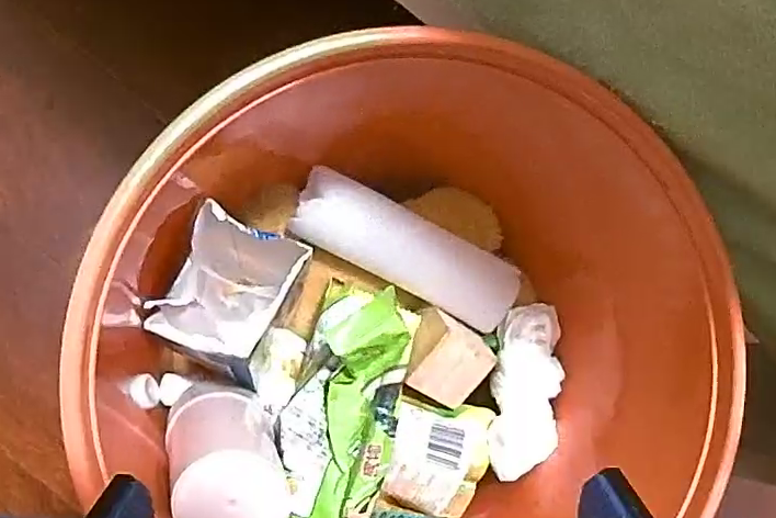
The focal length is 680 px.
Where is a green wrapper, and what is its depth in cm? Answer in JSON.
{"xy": [353, 413], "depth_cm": 27.5}
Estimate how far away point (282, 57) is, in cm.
19.3
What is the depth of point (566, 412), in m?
0.329
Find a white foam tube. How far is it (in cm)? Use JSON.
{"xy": [403, 258], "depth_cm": 31.3}
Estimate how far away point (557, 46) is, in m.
0.215
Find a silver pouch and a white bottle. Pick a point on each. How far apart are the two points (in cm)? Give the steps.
Silver pouch: pixel (228, 285), depth ≈ 25.0 cm
White bottle: pixel (228, 479), depth ≈ 23.5 cm
Difference in the image plane ≈ 7.0 cm
Depth difference = 25.0 − 23.5 = 1.5 cm
Distance = √(difference in the image plane² + depth difference²) = √(7.0² + 1.5²) = 7.2 cm
